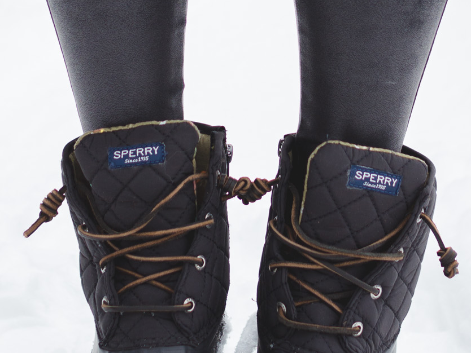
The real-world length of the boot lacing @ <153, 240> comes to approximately 16.3 cm.
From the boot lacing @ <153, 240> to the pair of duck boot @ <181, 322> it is 5.4 cm.
